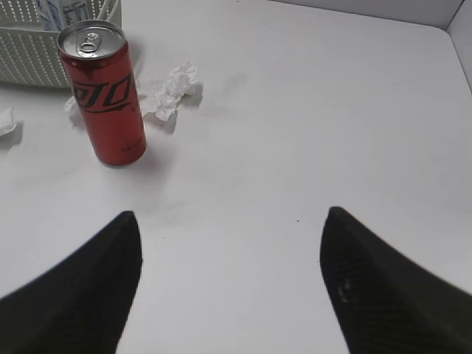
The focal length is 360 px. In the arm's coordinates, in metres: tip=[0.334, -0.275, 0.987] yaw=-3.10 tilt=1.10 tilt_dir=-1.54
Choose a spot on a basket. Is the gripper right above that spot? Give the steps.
Basket: pixel (45, 55)
Where the gripper would land: below the picture
Offset right in the picture ≈ -0.200 m
Offset up in the picture ≈ 0.297 m
Picture right, in the arm's axes = (cos(yaw), sin(yaw)) = (cos(-3.10), sin(-3.10)) = (-0.999, -0.042)
Picture up, in the arm's axes = (-sin(yaw), cos(yaw)) = (0.042, -0.999)
Move = offset right × picture right + offset up × picture up = -0.200 × (-0.999, -0.042) + 0.297 × (0.042, -0.999) = (0.212, -0.288) m
Target = tip + move = (0.334, -0.275) + (0.212, -0.288) = (0.546, -0.563) m
Distance to move = √(0.212² + (-0.288)²) = 0.358 m
Lined up (within 0.02 m)? 0.358 ≥ 0.02, so no
